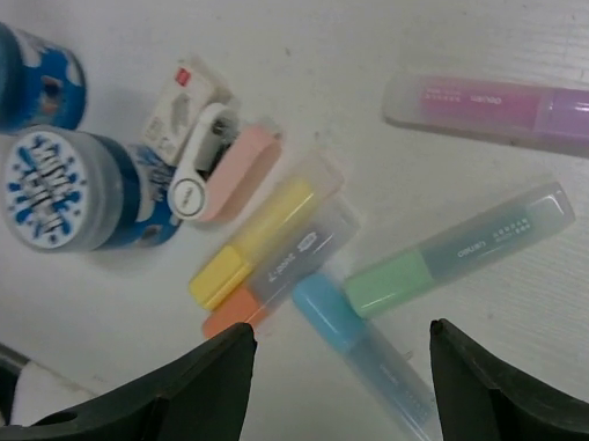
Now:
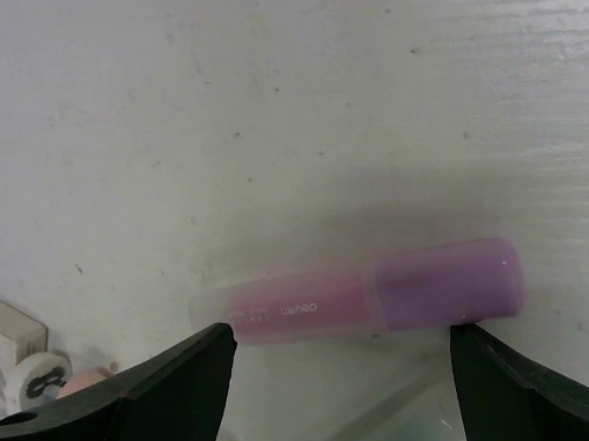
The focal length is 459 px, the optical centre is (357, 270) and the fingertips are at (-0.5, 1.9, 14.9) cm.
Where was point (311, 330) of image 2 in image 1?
[483, 121]
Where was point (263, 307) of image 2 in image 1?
[457, 91]
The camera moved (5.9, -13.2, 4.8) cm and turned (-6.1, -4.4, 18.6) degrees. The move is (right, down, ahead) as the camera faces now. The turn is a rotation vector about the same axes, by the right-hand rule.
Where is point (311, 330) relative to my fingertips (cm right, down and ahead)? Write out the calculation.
In image 1: (483, 121)
Lens distortion: small
Corrected for the turn = (483, 121) rotated by (6.1, 4.4, -18.6) degrees = (461, 21)
Shift in y = 21 − 330 = -309 px
Pixels from centre = 21 − 270 = -249 px
Depth = (focal length × move down − pixels from centre × move ahead) / shift = (459 × (-13.2) − (-249) × 4.8) / (-309) = (-6058.8 − (-1195.2)) / (-309) = -4863.6 / (-309) = 15.7 cm
Right of the camera = (x − centre x) × depth / focal length = (311 − 357) × 15.7 / 459 = -1.6 cm
Down from the camera = (y − centre y) × depth / focal length = (330 − 270) × 15.7 / 459 = 2.1 cm
From the fingertips = (right, down, depth) − fingertips = (-1.6, 2.1, 15.7) − (-0.5, 1.9, 14.9) = (-1.1, 0.2, 0.8) cm
If I closed now, would that point be between the fingertips? yes
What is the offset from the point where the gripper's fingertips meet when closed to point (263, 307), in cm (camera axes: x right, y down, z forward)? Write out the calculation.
In image 1: (457, 91)
Lens distortion: small
Corrected for the turn = (457, 91) rotated by (6.1, 4.4, -18.6) degrees = (425, -1)
Shift in y = -1 − 307 = -308 px
Pixels from centre = -1 − 270 = -271 px
Depth = (focal length × move down − pixels from centre × move ahead) / shift = (459 × (-13.2) − (-271) × 4.8) / (-308) = (-6058.8 − (-1300.8)) / (-308) = -4758 / (-308) = 15.4 cm
Right of the camera = (x − centre x) × depth / focal length = (263 − 357) × 15.4 / 459 = -3.2 cm
Down from the camera = (y − centre y) × depth / focal length = (307 − 270) × 15.4 / 459 = 1.2 cm
From the fingertips = (right, down, depth) − fingertips = (-3.2, 1.2, 15.4) − (-0.5, 1.9, 14.9) = (-2.7, -0.7, 0.5) cm
If I closed now, would that point be between the fingertips? maybe
